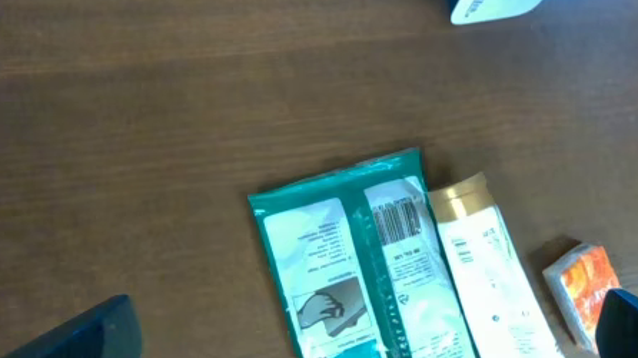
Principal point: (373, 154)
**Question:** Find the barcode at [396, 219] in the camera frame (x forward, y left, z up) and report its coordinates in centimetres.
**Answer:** (37.2, -1.9, -5.2)

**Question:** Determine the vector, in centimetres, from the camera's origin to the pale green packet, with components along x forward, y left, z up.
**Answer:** (35.1, -0.4, -13.4)

